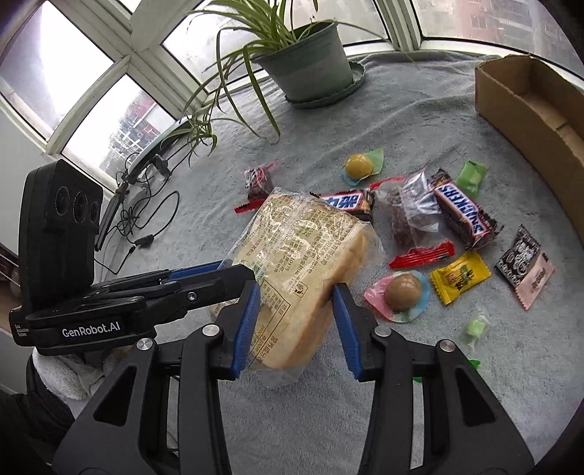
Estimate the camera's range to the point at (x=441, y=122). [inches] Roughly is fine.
8
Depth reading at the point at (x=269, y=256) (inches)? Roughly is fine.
5
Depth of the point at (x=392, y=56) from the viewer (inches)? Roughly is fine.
11
